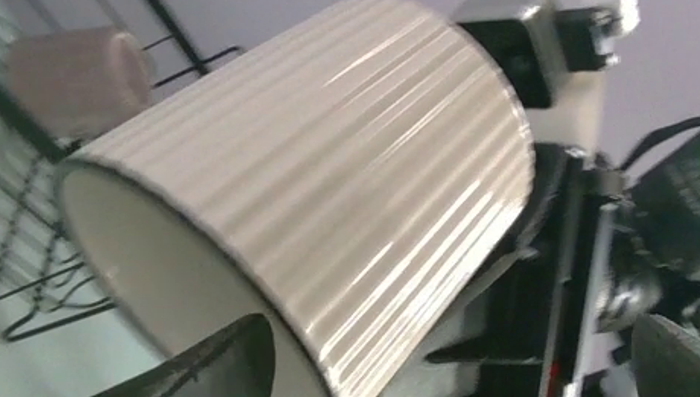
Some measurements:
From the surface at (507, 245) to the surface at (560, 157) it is 36 millimetres.
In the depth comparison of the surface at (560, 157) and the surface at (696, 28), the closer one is the surface at (560, 157).
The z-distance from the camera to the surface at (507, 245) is 206 millimetres.
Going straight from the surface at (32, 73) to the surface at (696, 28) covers 669 millimetres.
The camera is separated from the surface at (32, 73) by 605 millimetres.
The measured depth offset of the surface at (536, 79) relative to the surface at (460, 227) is 83 millimetres.
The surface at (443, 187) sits 151 millimetres from the camera.
